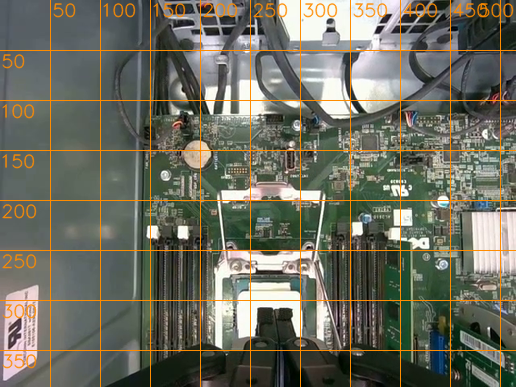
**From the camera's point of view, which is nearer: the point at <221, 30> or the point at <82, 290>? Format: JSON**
{"answer": "point at <82, 290>"}

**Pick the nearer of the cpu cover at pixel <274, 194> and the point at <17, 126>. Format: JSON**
{"answer": "point at <17, 126>"}

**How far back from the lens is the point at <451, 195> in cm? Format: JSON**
{"answer_cm": 22.4}

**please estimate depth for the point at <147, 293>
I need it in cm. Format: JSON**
{"answer_cm": 22.5}

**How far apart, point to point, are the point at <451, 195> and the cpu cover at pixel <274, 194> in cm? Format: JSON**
{"answer_cm": 12.5}

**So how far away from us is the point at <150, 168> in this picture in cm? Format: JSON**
{"answer_cm": 23.1}

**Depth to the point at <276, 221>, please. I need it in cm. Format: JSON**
{"answer_cm": 22.7}

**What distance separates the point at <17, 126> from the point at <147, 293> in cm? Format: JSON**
{"answer_cm": 14.7}

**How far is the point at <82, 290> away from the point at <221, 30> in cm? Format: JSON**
{"answer_cm": 19.5}

